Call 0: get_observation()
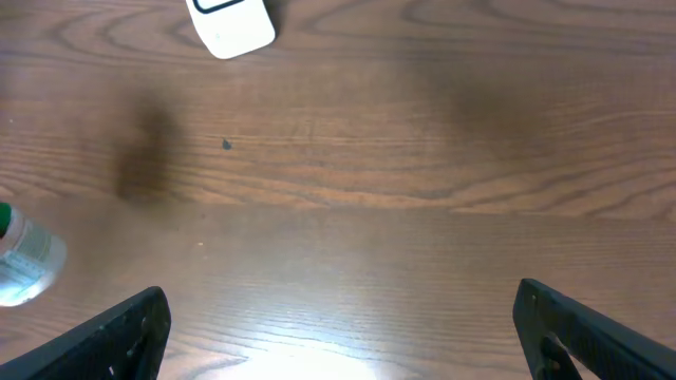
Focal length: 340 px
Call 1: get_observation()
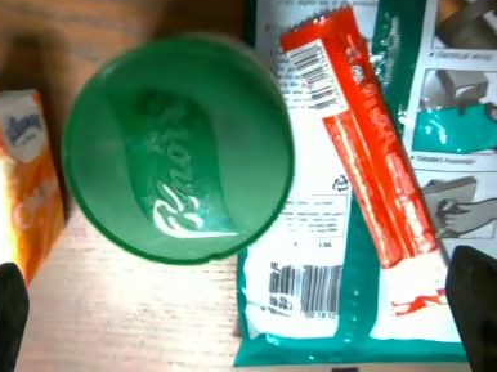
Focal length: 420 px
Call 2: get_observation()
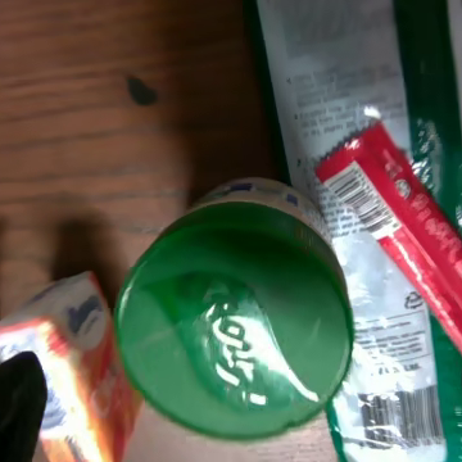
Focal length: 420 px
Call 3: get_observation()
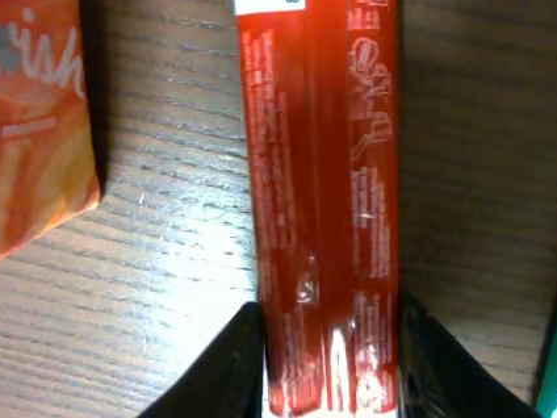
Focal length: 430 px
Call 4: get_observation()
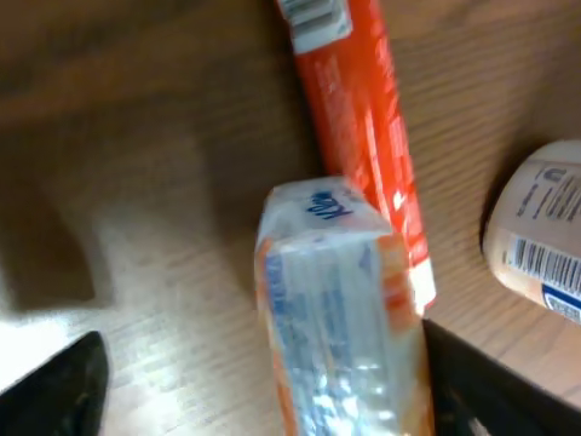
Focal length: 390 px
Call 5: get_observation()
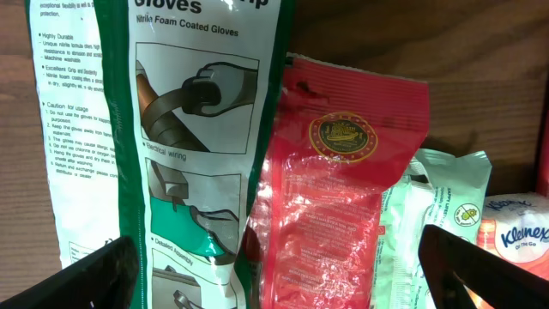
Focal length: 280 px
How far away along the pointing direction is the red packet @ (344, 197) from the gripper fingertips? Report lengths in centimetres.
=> roughly 3.2 cm
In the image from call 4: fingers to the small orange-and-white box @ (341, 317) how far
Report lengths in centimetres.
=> roughly 3.3 cm
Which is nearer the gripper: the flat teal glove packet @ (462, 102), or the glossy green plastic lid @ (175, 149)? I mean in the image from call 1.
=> the glossy green plastic lid
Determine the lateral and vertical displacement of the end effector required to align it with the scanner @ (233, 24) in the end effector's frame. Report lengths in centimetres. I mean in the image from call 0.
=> 12.5 cm left; 8.0 cm up
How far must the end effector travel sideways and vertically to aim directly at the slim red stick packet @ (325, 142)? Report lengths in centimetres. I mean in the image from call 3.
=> 0.1 cm right; 4.5 cm up
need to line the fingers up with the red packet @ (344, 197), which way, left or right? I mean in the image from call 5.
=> right
